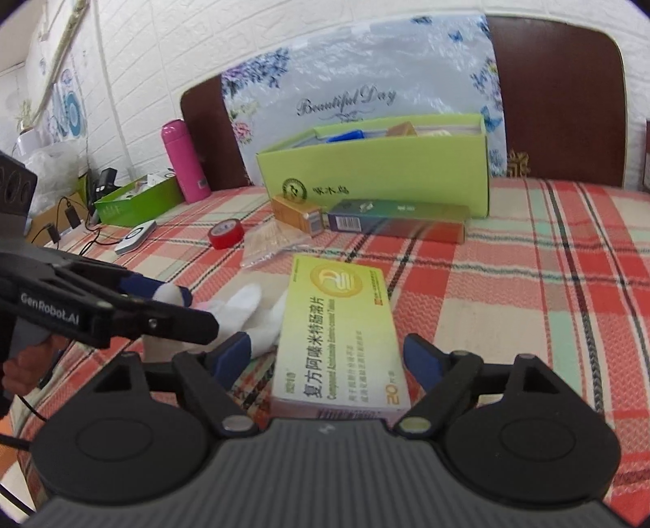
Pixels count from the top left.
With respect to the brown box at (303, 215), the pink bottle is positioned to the left in the frame.
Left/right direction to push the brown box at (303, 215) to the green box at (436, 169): right.
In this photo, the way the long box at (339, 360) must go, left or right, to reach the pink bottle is left.
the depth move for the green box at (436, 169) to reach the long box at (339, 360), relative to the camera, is closer
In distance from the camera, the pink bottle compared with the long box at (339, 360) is farther.
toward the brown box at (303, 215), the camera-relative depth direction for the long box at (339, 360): farther
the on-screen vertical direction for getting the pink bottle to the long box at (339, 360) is down
